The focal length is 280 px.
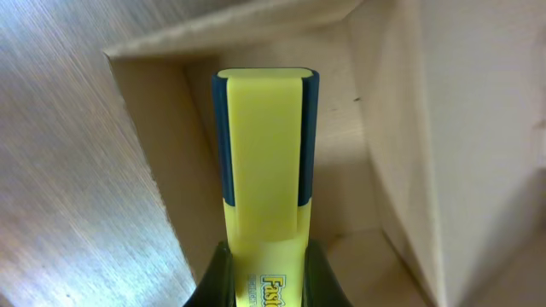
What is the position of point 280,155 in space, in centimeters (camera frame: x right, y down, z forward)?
(0.2, 0.1, 6.8)

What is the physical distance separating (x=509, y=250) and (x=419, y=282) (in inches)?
2.48

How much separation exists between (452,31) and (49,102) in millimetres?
293

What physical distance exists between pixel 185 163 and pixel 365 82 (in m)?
0.14

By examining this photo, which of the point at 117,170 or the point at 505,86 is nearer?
the point at 505,86

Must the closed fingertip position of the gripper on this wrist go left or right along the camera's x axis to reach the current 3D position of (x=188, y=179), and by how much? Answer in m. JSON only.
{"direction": "left", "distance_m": 0.053}

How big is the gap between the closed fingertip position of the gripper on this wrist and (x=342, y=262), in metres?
0.15

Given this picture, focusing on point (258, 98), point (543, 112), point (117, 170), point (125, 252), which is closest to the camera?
point (258, 98)

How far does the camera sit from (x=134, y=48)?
0.409 feet

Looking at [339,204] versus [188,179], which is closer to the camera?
[188,179]

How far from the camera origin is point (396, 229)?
0.710 ft

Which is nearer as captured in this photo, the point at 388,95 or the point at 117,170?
the point at 388,95

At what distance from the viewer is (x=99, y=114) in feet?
0.77

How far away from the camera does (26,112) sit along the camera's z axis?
23.7 cm

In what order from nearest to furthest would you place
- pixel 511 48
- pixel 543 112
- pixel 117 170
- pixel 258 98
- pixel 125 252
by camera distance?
pixel 258 98 → pixel 511 48 → pixel 543 112 → pixel 117 170 → pixel 125 252

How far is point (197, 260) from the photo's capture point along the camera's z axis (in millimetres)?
163

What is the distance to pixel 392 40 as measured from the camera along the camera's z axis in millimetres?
138

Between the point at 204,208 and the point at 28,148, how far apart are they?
184 mm

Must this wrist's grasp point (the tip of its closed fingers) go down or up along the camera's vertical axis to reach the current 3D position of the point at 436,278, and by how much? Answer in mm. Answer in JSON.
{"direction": "down", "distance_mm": 35}

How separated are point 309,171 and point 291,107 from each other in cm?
1.8

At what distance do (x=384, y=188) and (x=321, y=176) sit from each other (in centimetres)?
5.2

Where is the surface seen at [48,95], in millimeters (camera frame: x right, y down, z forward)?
(-189, -48, 232)

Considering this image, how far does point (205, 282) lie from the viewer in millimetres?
64

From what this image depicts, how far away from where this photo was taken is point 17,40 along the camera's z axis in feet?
0.72

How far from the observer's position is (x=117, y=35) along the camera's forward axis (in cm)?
21.6

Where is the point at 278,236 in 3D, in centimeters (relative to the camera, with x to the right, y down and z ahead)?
(0.2, 2.3, 7.7)

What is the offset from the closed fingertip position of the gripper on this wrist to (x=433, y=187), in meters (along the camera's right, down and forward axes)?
(0.081, -0.018, 0.041)
